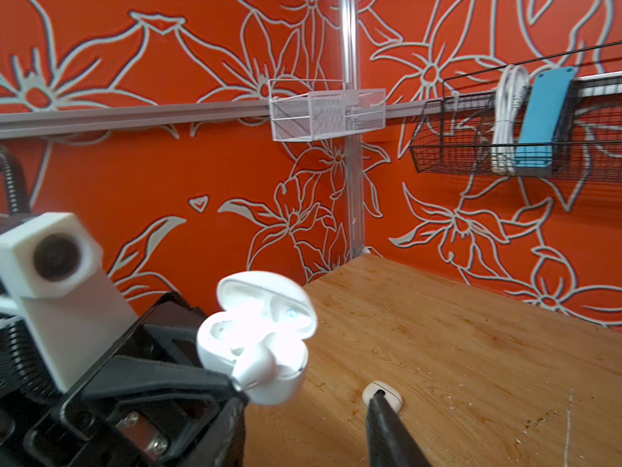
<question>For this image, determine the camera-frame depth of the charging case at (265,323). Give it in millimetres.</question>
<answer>131mm.</answer>
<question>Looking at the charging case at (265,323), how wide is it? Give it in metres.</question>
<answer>0.046m.</answer>
